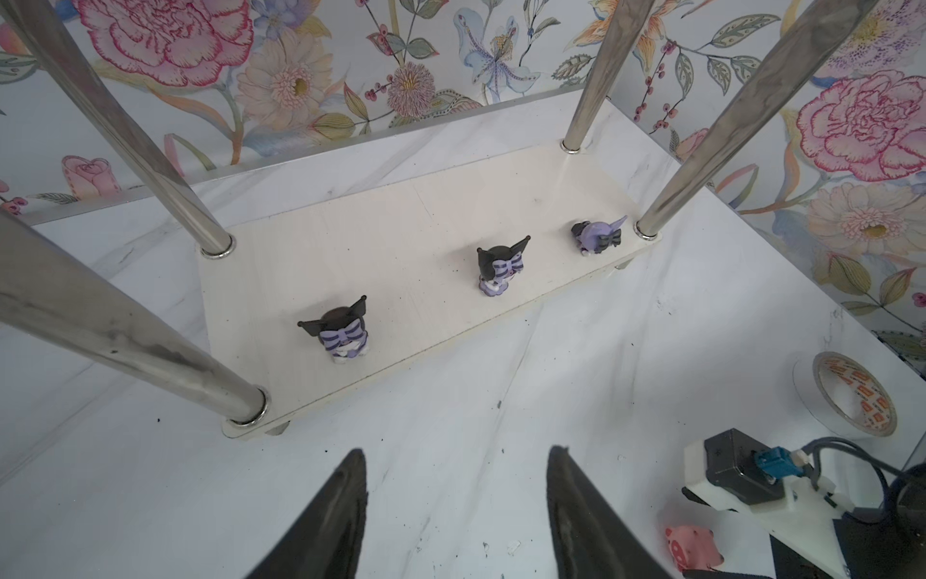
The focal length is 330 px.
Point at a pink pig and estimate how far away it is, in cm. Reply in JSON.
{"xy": [689, 539], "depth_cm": 28.4}
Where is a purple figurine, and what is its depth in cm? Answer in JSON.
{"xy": [339, 330], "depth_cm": 24.7}
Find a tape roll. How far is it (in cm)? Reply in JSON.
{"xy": [844, 396], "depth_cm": 40.9}
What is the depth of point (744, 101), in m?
0.279
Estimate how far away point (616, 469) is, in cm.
33.2
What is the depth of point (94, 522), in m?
0.261
